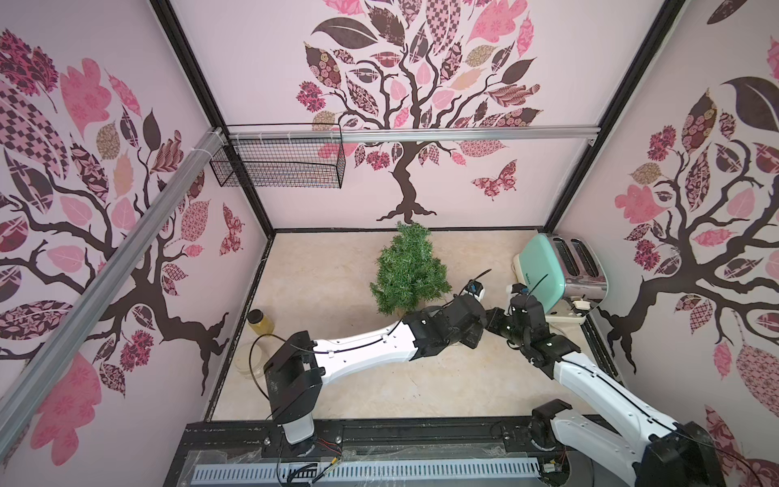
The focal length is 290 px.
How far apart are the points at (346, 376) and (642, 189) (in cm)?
91.5
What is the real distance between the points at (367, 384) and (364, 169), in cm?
72.3
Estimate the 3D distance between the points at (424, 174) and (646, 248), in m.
0.71
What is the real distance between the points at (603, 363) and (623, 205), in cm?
48.5
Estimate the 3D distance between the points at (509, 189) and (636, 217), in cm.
43.4
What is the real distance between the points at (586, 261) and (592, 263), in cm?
3.0
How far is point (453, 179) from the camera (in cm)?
111.0
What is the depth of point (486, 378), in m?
0.86
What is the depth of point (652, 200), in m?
0.78
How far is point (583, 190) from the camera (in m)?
1.09
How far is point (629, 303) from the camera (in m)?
0.84
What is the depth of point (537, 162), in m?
1.08
